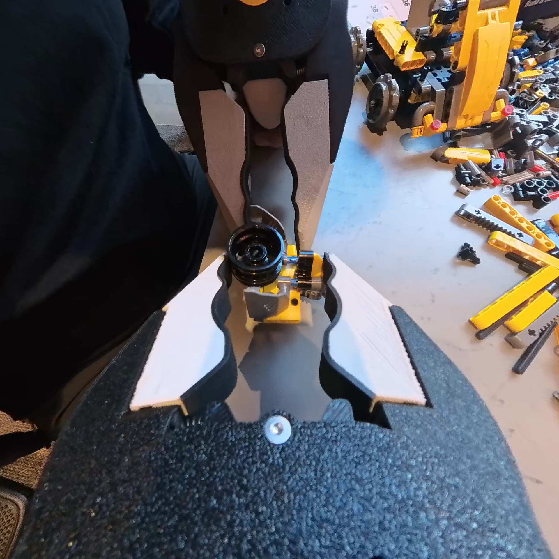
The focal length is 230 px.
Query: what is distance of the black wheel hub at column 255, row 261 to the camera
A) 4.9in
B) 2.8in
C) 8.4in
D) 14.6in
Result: A) 4.9in
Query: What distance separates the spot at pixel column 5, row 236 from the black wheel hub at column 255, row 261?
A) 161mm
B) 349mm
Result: A) 161mm
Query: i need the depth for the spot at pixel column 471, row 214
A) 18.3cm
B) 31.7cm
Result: A) 18.3cm
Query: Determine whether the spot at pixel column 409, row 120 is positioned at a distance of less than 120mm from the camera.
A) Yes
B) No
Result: B) No
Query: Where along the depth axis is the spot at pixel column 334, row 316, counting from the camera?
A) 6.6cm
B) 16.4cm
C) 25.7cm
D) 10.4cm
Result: D) 10.4cm
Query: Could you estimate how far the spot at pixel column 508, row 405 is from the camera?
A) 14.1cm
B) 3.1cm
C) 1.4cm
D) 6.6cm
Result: A) 14.1cm
